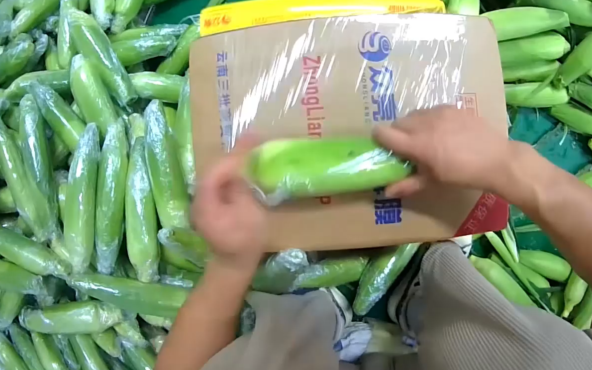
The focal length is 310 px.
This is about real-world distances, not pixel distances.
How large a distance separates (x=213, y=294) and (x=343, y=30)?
35.0cm

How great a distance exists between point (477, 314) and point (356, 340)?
327 mm

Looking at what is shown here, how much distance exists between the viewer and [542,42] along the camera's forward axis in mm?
386

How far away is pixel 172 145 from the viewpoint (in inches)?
17.70

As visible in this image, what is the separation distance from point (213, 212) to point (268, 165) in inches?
3.08

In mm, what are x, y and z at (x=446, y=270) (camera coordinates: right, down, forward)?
(184, 110, 339)

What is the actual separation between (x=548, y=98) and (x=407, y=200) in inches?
16.44

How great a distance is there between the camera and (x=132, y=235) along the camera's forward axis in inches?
16.63

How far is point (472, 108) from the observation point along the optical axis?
1.095ft

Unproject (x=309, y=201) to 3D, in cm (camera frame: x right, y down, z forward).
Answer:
(1.7, 2.0, 38.5)

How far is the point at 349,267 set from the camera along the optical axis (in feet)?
1.69

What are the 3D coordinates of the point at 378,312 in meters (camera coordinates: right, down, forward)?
(0.170, 0.274, 0.594)

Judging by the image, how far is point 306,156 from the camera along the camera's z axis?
0.31 m

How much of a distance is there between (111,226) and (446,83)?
1.726ft

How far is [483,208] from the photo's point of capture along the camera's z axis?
0.35 meters

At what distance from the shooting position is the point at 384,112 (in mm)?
355

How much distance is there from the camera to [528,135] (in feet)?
1.62
